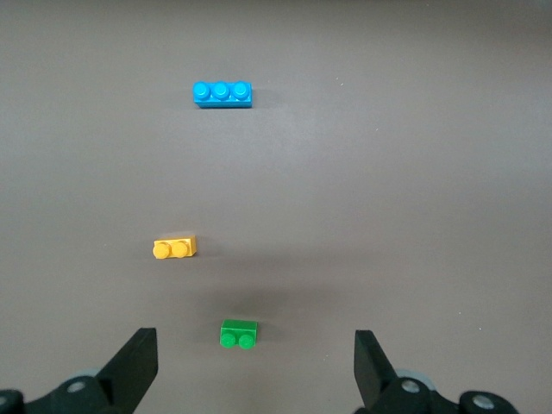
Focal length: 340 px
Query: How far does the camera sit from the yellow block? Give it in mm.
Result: 563 mm
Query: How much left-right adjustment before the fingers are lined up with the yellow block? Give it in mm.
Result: left 172 mm
